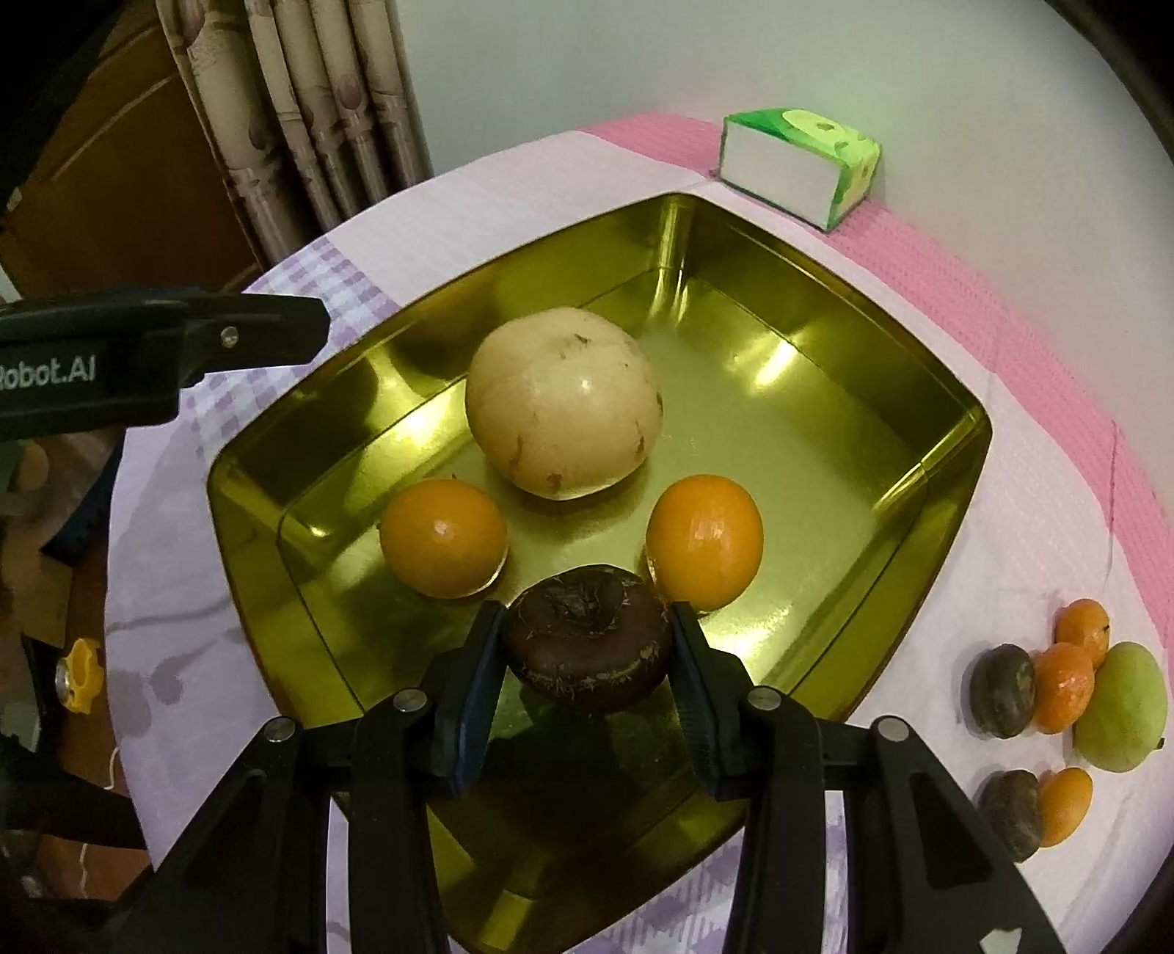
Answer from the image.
Planning a pinch grasp on the dark brown fruit @ (587, 646): how wide is it? I need it in cm. Tell me briefly. Answer: 3.8 cm or so.
Planning a pinch grasp on the large pale round fruit @ (560, 400): how wide is it? I need it in cm. Tell me briefly. Answer: 5.9 cm or so.
Please report the distance between the lens and the large pale round fruit @ (560, 400). I need it in cm. Tell me briefly. Answer: Estimated at 12.2 cm.
Of the dark brown fruit @ (587, 646) and the gold tray @ (954, 470), which lies nearer to the camera? Answer in a sentence. Answer: The dark brown fruit is nearer the lens.
The large pale round fruit @ (560, 400) from the dark brown fruit @ (587, 646), distance? I need it in cm. Answer in a sentence. Answer: I get 6.5 cm.
